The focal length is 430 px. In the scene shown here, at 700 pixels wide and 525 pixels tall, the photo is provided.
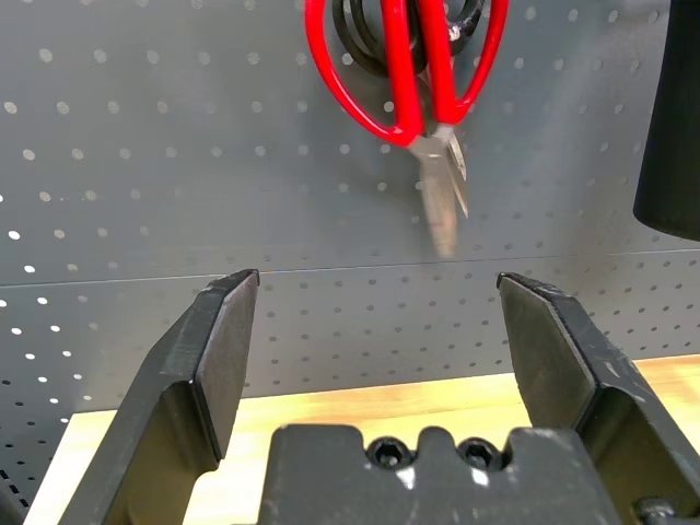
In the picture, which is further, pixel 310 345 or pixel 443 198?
pixel 310 345

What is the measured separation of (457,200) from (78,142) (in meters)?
0.220

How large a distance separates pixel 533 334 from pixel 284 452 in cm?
7.2

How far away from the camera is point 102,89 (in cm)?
21.2

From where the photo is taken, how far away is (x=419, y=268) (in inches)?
12.06

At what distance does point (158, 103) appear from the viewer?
8.64 inches

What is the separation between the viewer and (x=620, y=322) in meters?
0.377

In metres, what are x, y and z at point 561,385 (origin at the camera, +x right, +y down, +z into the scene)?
(0.046, 0.027, 0.092)

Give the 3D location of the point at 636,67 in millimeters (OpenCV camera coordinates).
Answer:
(169, -114, 250)

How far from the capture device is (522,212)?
294mm

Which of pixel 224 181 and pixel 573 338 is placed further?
pixel 224 181

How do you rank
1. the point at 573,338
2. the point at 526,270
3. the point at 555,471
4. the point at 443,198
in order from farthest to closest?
the point at 526,270 > the point at 443,198 > the point at 573,338 > the point at 555,471

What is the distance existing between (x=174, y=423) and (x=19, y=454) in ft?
1.255

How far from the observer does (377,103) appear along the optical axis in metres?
0.237

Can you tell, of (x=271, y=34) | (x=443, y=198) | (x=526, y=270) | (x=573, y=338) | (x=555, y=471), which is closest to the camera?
(x=555, y=471)

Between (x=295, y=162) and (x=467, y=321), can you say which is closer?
(x=295, y=162)

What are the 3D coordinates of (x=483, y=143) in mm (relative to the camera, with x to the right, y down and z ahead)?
(83, -71, 261)

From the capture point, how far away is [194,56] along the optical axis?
21.0 centimetres

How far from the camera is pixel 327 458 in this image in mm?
62

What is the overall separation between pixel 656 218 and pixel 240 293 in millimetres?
205

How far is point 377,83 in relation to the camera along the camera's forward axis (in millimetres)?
230

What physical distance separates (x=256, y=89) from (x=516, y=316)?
0.176m

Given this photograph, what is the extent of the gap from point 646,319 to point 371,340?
253mm
